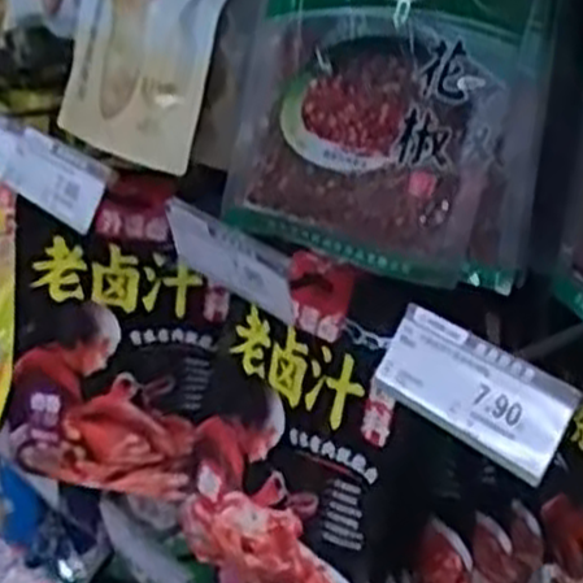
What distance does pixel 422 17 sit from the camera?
0.474 metres

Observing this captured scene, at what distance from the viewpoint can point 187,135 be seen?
628 millimetres

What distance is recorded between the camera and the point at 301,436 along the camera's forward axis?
2.088 feet

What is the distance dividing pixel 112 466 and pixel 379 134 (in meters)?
0.388

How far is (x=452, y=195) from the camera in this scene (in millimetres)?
502

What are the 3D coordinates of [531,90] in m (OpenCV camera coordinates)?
(0.118, -0.099, 0.483)

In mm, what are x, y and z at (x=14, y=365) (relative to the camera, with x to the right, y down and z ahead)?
(-206, 55, 768)

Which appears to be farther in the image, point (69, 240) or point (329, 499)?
point (69, 240)

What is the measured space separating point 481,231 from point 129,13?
0.285 m

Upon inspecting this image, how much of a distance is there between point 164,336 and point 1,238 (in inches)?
7.85

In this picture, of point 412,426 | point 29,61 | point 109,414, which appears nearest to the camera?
point 412,426

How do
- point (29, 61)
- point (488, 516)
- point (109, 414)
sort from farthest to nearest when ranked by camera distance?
point (29, 61) > point (109, 414) > point (488, 516)

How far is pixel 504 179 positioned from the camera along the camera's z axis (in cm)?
49.8

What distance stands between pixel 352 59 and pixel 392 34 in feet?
0.082

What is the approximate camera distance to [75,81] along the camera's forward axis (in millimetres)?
691

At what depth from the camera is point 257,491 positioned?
26.21 inches

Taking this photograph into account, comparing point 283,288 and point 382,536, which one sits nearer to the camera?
point 283,288

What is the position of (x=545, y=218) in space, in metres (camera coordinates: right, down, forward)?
(0.134, -0.038, 0.519)

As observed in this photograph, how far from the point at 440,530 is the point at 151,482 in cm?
23.4

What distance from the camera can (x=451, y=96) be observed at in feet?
1.599

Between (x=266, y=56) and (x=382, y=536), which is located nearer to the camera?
(x=266, y=56)

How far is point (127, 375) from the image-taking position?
2.442ft

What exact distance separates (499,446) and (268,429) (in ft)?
0.867
